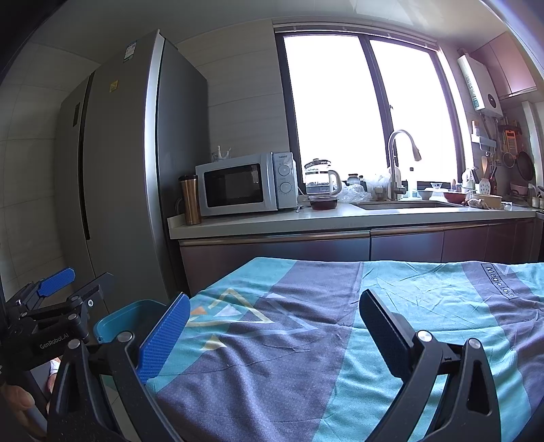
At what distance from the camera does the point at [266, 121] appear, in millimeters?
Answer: roughly 1146 millimeters
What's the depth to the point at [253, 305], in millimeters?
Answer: roughly 347 millimeters
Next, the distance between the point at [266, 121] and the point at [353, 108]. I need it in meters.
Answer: roughly 0.618 meters
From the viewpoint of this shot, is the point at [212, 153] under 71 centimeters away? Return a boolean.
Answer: false
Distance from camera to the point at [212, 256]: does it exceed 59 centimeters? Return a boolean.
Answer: true
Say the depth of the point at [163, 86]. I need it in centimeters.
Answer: roughly 64.9 centimeters
